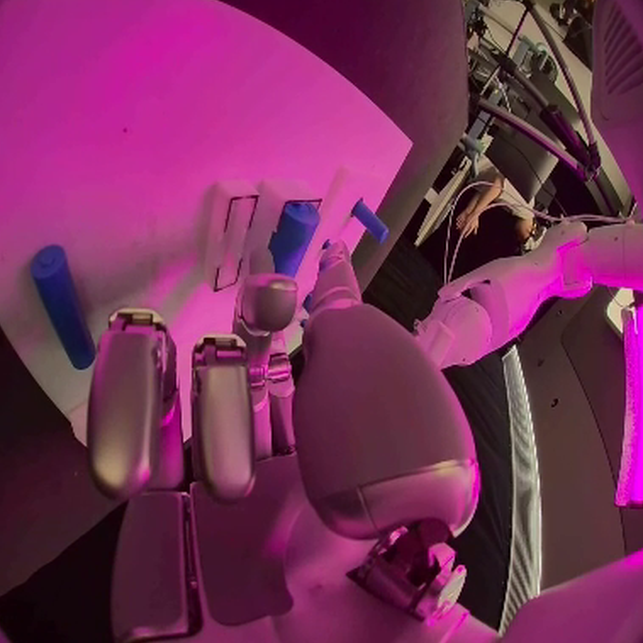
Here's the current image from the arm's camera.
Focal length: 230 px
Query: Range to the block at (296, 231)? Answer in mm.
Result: around 131 mm
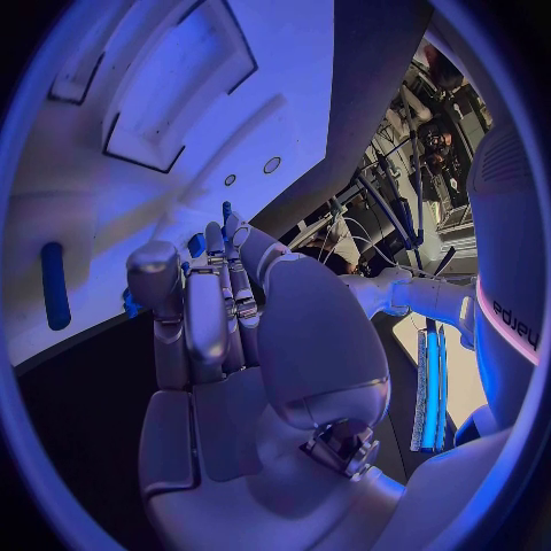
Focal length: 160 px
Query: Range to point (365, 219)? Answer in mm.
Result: around 1224 mm
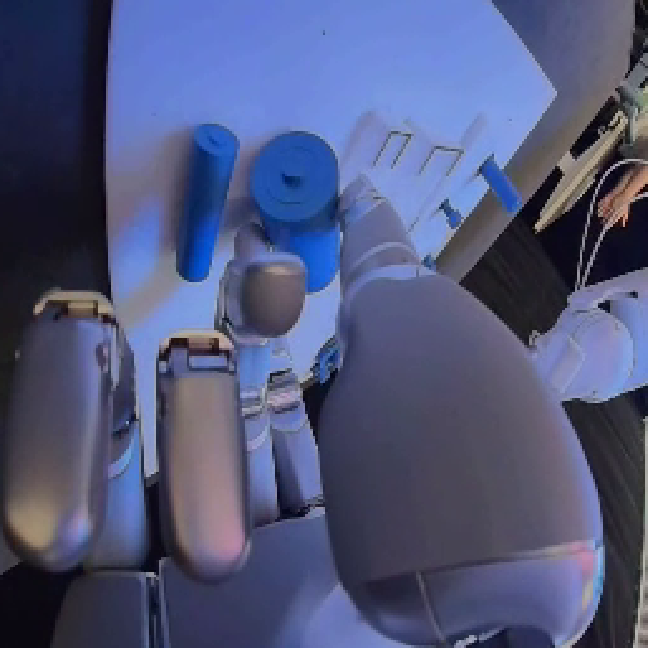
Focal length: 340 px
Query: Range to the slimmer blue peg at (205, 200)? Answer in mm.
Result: around 101 mm
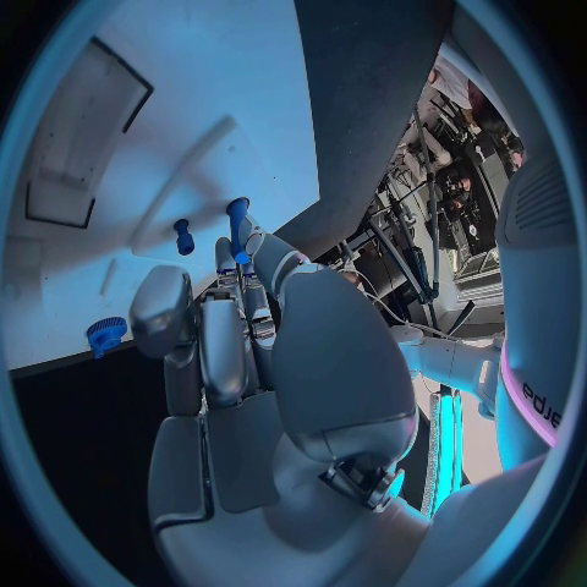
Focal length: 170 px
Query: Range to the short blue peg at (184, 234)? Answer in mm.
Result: around 105 mm
